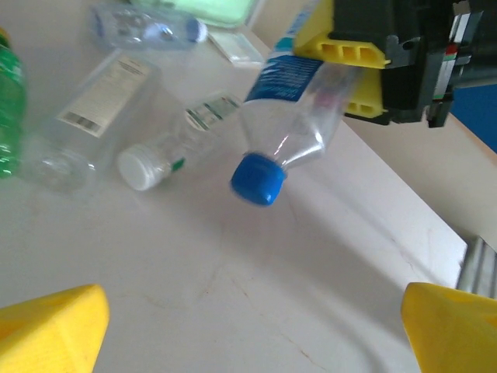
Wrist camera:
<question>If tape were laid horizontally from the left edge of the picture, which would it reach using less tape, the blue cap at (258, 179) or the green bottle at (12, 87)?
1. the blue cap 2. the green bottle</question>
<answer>2.</answer>
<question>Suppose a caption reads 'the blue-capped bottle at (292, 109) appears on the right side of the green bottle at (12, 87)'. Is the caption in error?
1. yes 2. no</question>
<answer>2.</answer>
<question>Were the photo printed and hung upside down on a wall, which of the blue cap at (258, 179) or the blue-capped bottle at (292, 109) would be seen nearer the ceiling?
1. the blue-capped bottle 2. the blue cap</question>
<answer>2.</answer>
